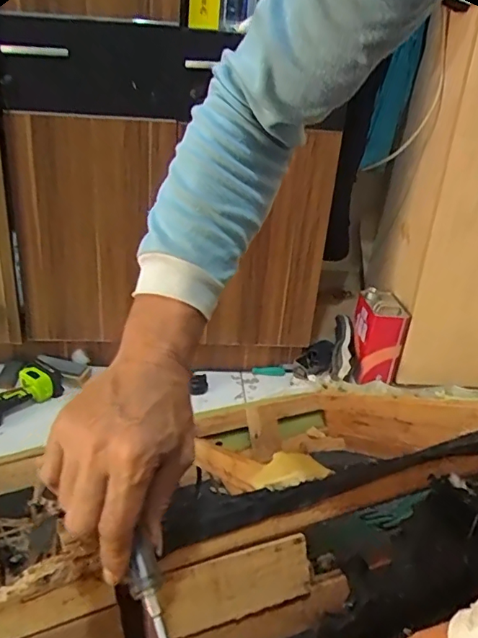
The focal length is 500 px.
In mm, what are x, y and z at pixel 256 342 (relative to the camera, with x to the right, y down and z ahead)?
(48, 67, 1430)

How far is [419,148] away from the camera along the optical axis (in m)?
1.389

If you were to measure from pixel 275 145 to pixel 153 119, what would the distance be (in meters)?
0.839

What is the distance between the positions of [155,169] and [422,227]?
72.3 cm

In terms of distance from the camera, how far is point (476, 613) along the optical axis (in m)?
0.288

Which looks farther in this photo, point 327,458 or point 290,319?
point 290,319

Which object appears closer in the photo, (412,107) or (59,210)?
(59,210)

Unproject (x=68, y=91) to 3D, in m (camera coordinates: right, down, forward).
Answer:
(-0.358, -0.476, 1.026)

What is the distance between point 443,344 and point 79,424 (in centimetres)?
130.4

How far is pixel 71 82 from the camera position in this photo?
1.038m

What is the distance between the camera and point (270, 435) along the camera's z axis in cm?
112.1

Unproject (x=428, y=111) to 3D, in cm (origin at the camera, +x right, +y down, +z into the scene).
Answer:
(49.6, -54.5, 132.6)

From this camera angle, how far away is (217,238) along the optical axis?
15.71 inches

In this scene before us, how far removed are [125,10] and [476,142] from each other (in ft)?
2.866

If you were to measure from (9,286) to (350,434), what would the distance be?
3.114 feet

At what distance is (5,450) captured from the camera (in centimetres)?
115.2

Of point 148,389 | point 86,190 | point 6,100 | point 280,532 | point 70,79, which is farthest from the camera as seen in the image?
point 86,190

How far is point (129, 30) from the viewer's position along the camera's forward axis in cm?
120.5

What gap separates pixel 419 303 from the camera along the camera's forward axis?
4.544 feet

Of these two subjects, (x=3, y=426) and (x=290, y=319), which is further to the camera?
(x=290, y=319)

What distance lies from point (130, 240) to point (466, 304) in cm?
94.3

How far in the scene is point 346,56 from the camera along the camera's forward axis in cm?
33.2

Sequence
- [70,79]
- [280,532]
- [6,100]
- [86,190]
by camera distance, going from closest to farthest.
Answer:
[280,532] → [70,79] → [6,100] → [86,190]
